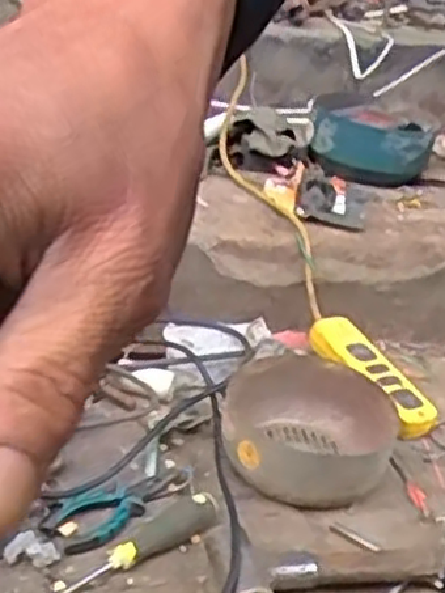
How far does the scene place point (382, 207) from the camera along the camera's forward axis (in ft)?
4.31

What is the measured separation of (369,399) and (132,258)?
0.81 metres

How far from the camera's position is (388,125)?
1420 mm

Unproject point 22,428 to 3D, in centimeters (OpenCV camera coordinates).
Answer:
(-4.1, 2.7, 17.8)

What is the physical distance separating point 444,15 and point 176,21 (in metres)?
1.85

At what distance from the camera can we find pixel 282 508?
0.87m

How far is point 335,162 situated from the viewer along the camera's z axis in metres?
1.37

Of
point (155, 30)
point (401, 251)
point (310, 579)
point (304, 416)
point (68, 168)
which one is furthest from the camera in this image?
point (401, 251)

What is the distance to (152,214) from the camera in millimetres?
201

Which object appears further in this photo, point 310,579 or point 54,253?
point 310,579

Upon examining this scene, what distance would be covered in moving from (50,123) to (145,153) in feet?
0.08

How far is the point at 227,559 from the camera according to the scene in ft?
2.43

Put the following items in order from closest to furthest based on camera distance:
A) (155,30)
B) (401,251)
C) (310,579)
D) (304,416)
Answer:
1. (155,30)
2. (310,579)
3. (304,416)
4. (401,251)

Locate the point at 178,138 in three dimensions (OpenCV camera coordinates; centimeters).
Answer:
(-1.1, -3.7, 21.2)

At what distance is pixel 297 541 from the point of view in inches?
33.12

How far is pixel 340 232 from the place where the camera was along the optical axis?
124.0 cm

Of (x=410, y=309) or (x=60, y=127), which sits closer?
(x=60, y=127)

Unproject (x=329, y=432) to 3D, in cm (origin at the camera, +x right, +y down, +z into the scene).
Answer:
(12.2, 15.6, 101.3)

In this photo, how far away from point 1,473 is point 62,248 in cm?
5.0

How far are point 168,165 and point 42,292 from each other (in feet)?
0.14

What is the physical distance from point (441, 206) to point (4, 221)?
1.25 metres

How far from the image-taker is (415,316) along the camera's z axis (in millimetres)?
1257

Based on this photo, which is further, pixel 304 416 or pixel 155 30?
pixel 304 416
